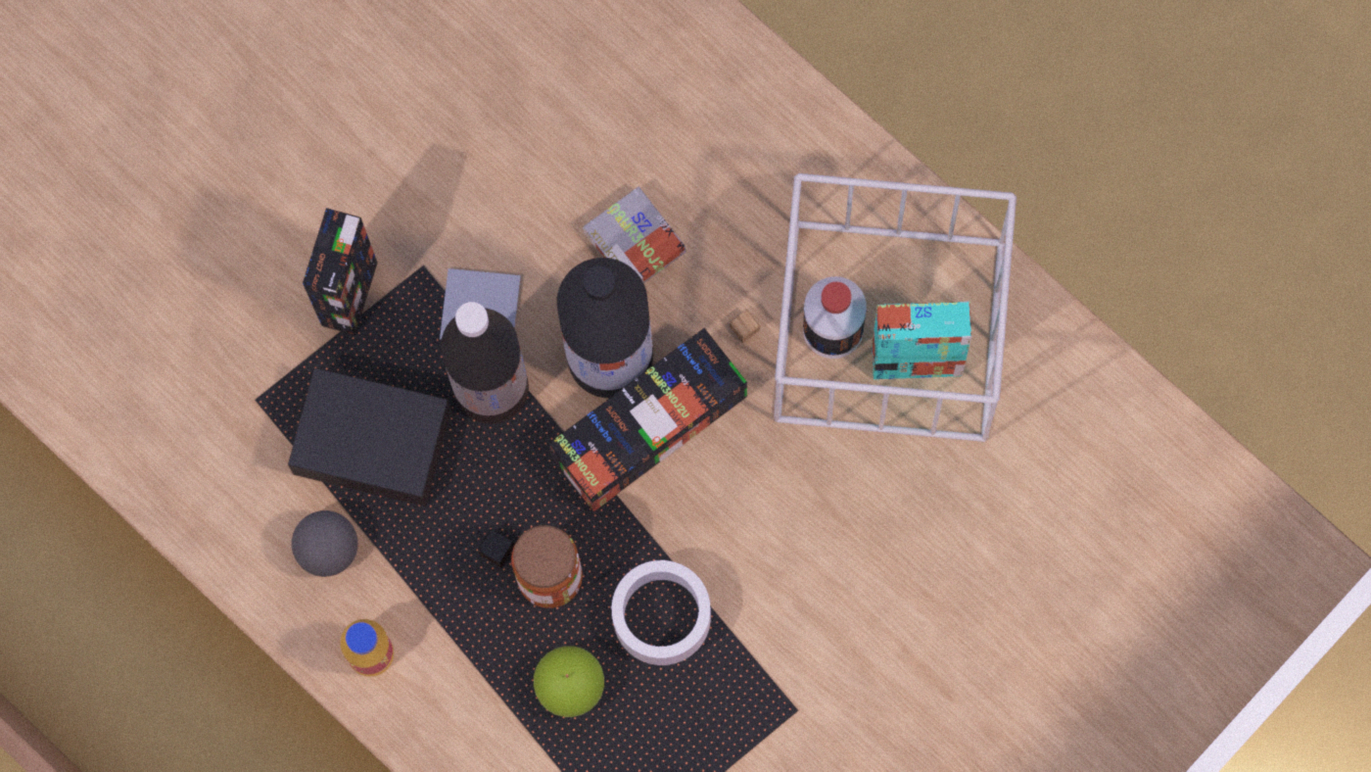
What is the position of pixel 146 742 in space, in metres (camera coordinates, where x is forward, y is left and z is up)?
(4.539, 0.624, -0.412)

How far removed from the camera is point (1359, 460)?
4590 mm

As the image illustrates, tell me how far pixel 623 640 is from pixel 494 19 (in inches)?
26.71

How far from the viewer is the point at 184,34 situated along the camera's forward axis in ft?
13.419

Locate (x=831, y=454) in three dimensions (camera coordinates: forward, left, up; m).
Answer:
(3.982, -0.149, -0.069)

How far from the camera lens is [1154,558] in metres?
3.953

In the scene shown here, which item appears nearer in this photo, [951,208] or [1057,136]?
[951,208]

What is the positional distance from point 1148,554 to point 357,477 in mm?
799

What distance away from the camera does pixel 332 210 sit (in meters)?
3.856

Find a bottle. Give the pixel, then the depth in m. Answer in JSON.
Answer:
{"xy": [485, 363], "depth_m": 3.786}

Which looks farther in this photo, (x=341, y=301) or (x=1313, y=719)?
(x=1313, y=719)

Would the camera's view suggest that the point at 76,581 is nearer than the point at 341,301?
No

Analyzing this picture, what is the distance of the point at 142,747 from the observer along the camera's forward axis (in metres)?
4.537

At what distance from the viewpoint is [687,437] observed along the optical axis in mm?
3966

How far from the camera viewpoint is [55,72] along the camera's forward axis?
4083mm

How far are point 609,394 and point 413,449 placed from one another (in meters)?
0.208

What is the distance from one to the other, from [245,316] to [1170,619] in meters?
0.991

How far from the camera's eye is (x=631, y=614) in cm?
394.6
